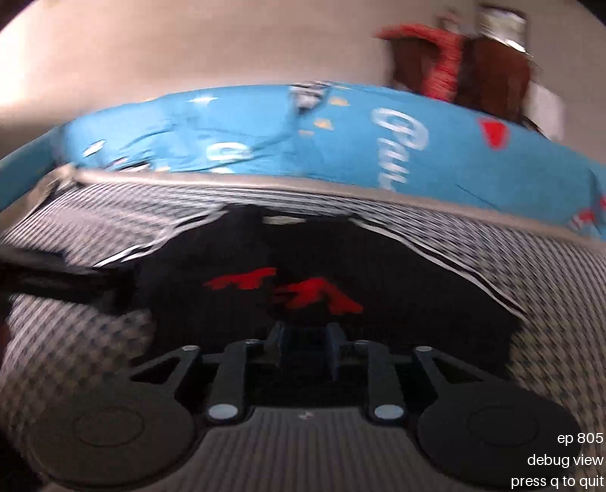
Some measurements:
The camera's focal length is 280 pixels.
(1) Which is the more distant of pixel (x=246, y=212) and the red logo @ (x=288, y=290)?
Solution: Pixel (x=246, y=212).
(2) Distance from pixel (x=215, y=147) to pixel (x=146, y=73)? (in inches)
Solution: 25.7 inches.
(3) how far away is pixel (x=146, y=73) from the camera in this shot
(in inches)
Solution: 28.0 inches.
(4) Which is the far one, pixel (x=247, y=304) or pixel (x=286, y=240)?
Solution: Pixel (x=286, y=240).
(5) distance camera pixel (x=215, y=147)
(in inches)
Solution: 18.5 inches.
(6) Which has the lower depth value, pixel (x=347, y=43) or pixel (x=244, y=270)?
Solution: Pixel (x=244, y=270).
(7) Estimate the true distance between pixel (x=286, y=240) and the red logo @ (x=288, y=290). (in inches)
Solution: 3.0 inches.
